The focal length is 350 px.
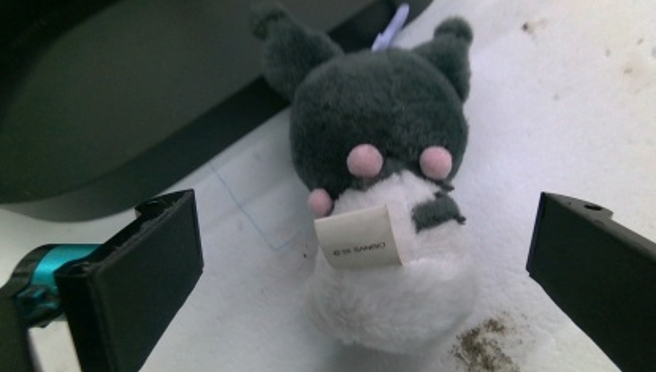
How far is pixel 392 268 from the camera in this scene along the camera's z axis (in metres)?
0.085

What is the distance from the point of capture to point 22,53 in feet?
0.656

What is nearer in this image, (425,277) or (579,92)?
(425,277)

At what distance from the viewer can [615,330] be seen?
68mm

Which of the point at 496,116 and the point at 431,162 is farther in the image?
the point at 496,116

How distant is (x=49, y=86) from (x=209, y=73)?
9.3 cm

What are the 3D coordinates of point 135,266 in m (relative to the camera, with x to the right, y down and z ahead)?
(-0.036, 0.015, 0.063)

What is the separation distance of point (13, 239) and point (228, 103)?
0.402ft

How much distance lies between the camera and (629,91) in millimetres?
157

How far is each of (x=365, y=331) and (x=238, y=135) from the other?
0.110 m

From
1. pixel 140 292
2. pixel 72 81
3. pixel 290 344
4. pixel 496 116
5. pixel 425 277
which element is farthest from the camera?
pixel 72 81

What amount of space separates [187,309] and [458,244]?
0.110 m

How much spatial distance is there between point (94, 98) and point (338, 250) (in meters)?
0.176

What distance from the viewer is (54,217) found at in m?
0.150

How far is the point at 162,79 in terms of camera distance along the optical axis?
0.185 m

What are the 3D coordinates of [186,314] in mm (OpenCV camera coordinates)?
(-58, 52, 140)

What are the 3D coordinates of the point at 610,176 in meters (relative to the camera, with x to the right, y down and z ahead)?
(0.120, -0.004, 0.143)

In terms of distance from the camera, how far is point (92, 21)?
20.7cm

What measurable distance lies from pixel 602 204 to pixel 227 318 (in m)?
0.160

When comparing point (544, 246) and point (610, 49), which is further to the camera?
point (610, 49)

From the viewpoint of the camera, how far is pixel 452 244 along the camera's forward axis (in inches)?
3.60

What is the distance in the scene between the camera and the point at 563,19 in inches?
6.89

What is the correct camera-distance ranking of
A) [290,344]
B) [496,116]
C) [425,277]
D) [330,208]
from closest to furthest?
[425,277], [330,208], [290,344], [496,116]
